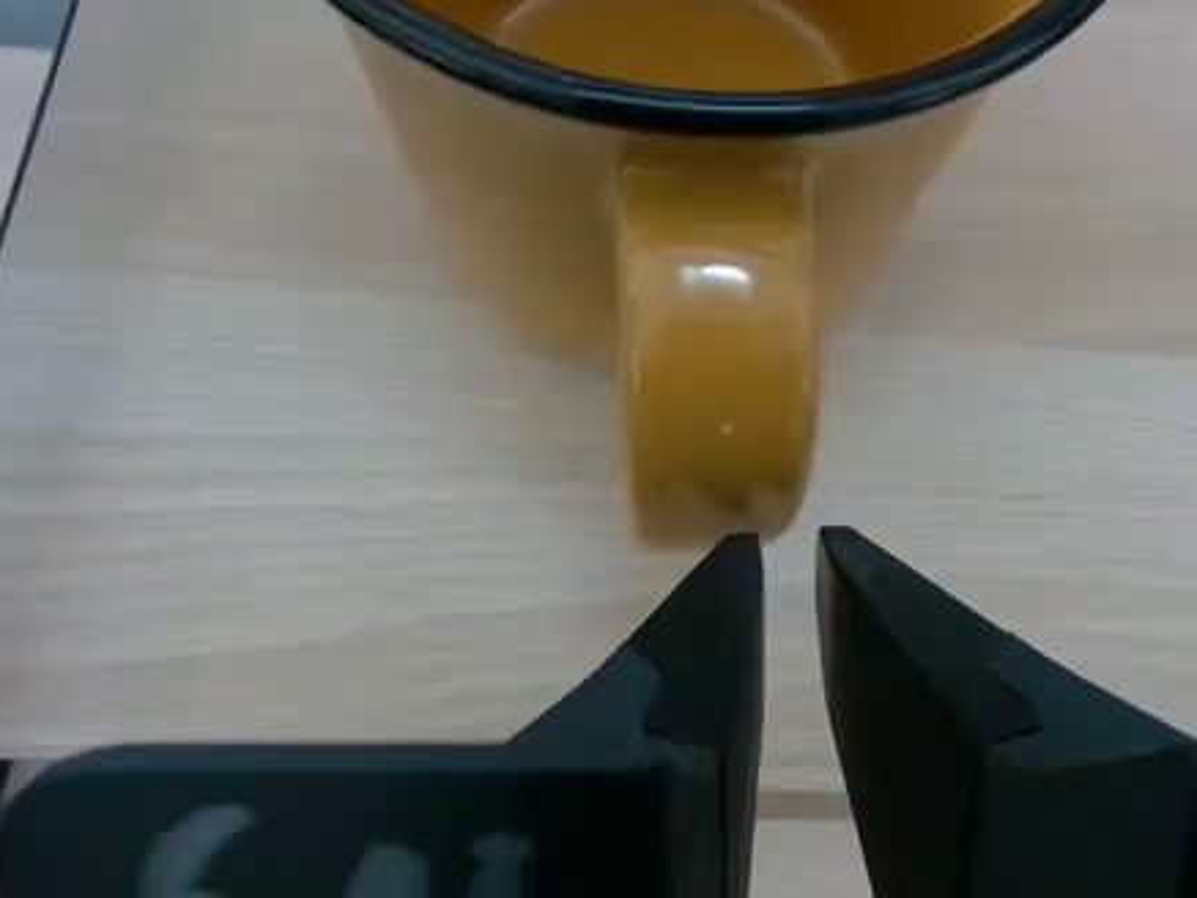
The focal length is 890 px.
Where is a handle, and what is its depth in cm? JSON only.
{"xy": [721, 365], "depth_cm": 9.3}
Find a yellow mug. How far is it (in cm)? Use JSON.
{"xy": [623, 143], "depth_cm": 9.0}
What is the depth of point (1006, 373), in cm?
19.1
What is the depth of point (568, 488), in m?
0.176
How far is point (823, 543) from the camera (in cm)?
10.3
